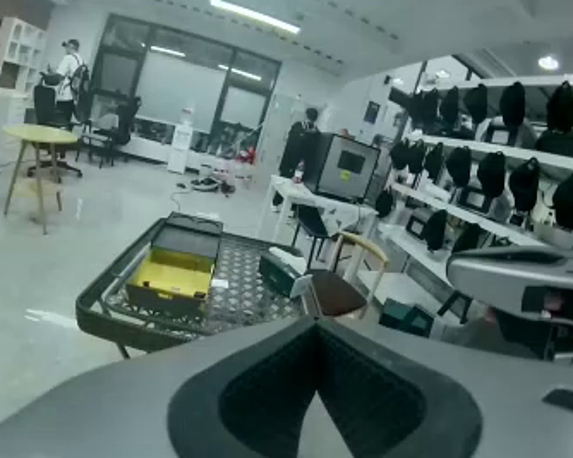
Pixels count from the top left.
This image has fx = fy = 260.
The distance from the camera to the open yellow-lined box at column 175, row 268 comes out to 0.76 m.
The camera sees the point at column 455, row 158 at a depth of 1.32 m.
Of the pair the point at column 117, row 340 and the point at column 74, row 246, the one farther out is the point at column 74, row 246.
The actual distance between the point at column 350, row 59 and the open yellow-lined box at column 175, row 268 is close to 4.83 m.
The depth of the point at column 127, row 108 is 3.69 m.
